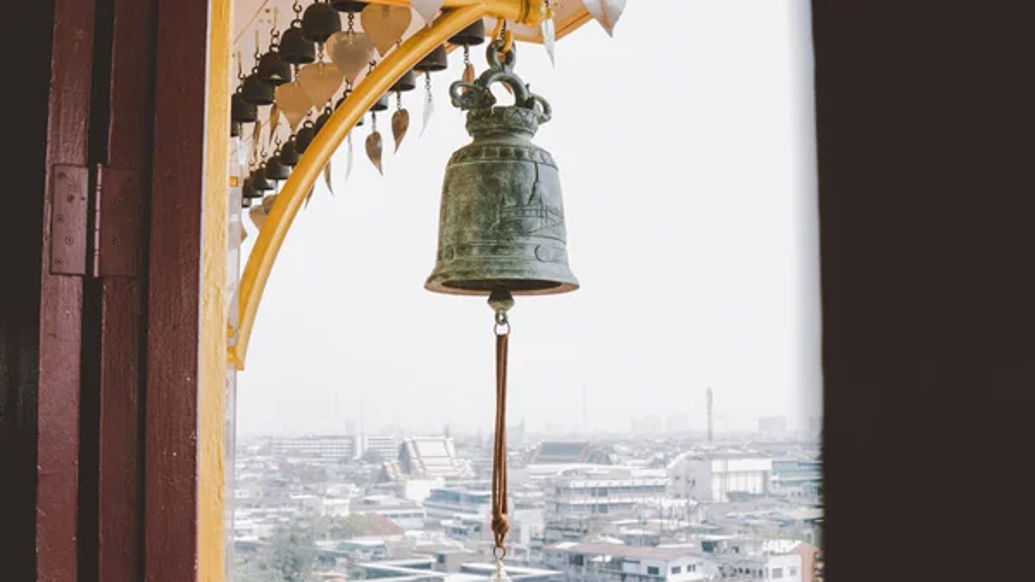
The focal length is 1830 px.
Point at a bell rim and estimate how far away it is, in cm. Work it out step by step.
Pixel: (485, 292)
Edge pixels: (425, 287), (578, 289)
Size in pixels = √((578 - 425)² + (289 - 287)²) = 153 px
Actual size ≈ 20.2 cm
Distance from the camera = focal length × actual size / size in pixels = 1830 × 20.2 / 153 = 241.6 cm
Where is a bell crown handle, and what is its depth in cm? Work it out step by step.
Pixel: (502, 76)
Edge pixels: (454, 82), (549, 104)
Size in pixels = √((549 - 454)² + (104 - 82)²) = 98 px
Actual size ≈ 12.3 cm
Distance from the camera = focal length × actual size / size in pixels = 1830 × 12.3 / 98 = 229.7 cm
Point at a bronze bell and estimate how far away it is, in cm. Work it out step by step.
Pixel: (501, 197)
Edge pixels: (497, 42), (502, 291)
Size in pixels = √((502 - 497)² + (291 - 42)²) = 249 px
Actual size ≈ 32.1 cm
Distance from the camera = focal length × actual size / size in pixels = 1830 × 32.1 / 249 = 235.9 cm
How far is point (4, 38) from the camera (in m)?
1.483
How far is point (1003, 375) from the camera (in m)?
1.016
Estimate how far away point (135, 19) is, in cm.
146.8
